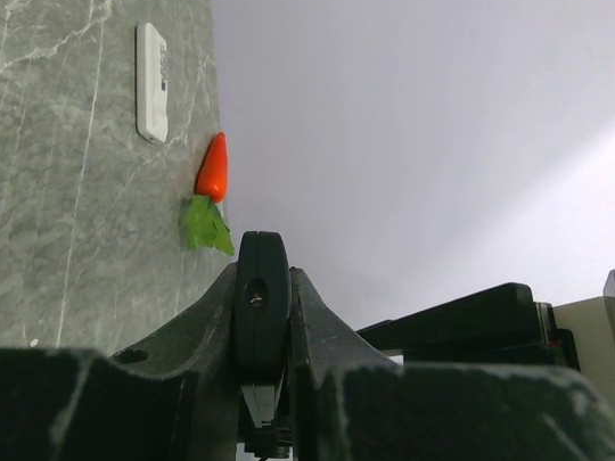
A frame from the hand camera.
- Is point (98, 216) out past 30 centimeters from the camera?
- yes
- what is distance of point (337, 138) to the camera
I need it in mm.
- 814 millimeters
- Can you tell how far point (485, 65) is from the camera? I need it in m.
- 0.782 meters
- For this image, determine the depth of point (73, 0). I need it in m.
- 0.373 meters
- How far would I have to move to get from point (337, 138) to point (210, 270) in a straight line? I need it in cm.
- 33.3 centimeters
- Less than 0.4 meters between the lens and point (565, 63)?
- no
